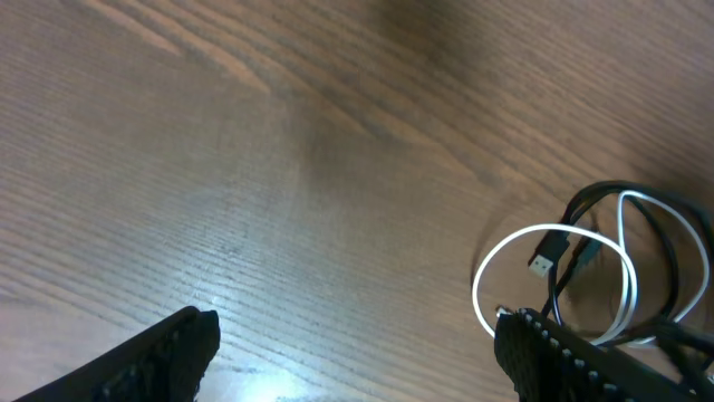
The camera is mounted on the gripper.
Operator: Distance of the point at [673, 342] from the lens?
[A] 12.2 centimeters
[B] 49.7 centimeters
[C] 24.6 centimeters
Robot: C
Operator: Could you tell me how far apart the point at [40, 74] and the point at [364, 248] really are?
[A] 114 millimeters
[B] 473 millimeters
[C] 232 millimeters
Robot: C
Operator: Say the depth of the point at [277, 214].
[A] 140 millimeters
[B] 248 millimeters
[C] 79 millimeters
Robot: B
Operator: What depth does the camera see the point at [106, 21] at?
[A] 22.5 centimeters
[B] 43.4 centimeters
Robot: A
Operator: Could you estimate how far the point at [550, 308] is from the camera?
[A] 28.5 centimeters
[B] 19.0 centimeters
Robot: A
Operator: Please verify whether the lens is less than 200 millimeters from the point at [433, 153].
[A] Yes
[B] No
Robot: B
